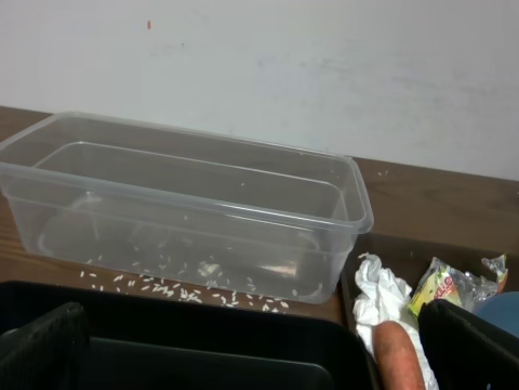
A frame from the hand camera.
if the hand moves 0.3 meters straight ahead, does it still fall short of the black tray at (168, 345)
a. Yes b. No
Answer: b
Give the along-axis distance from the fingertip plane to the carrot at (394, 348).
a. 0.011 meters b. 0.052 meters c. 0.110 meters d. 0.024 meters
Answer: c
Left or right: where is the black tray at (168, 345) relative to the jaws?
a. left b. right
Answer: a
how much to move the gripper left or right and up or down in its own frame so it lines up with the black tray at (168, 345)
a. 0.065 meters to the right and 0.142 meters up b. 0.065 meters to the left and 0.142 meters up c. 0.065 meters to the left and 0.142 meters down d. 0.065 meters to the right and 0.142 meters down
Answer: c
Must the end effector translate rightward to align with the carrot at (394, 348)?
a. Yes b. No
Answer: a
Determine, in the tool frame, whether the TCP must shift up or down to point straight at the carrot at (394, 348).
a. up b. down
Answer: b
